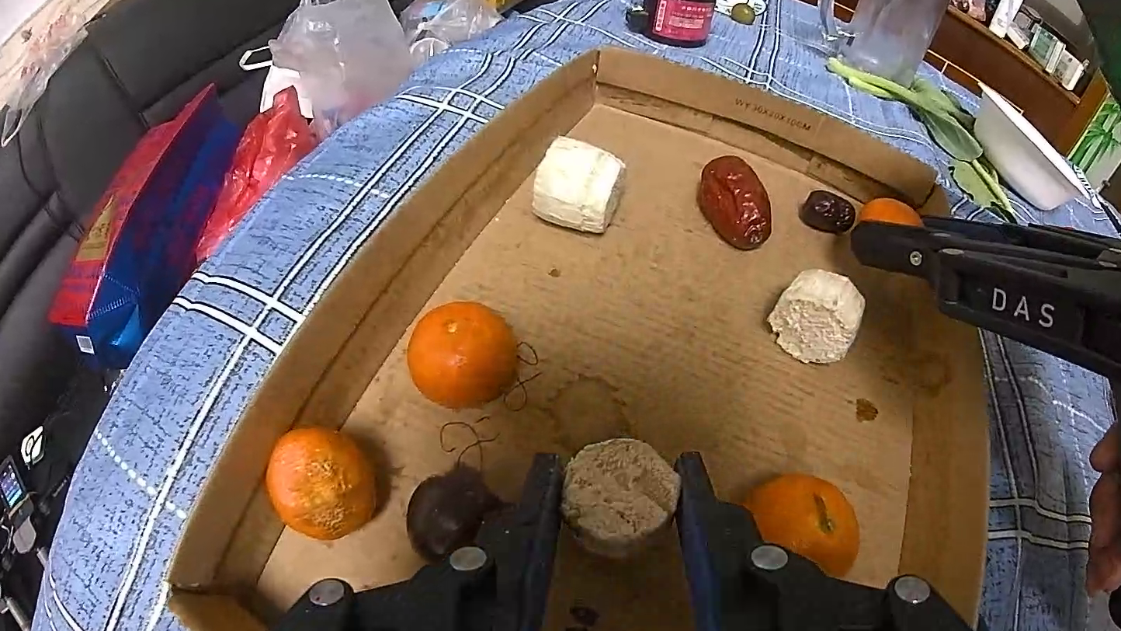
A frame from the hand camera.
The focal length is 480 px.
<question>Which direction, left or right, is a sideways-moving arm going if it passes over the beige cut chunk before the dark round fruit at (x=446, y=514)?
A) right
B) left</question>
<answer>B</answer>
<question>If a depth cutoff kept only the closer of the red date at (x=734, y=200) and the beige cut chunk, would the red date at (x=734, y=200) be cut out?
A) yes
B) no</question>
<answer>A</answer>
<question>An instruction says 'move ___ from the orange at (x=807, y=521) to reach the beige cut chunk' in the camera's view. Which word would make it wrong, right or left?
A) left
B) right</question>
<answer>B</answer>
<question>Were both items moved onto the same ray from the camera without changing their distances, which would be the occluder, the red date at (x=734, y=200) or the dark round fruit at (x=446, y=514)?
A) the dark round fruit
B) the red date</question>
<answer>A</answer>
<question>If the beige cut chunk is ranked as less distant from the camera than the dark date at (x=827, y=210), is that ranking wrong or correct?
A) wrong
B) correct</question>
<answer>B</answer>
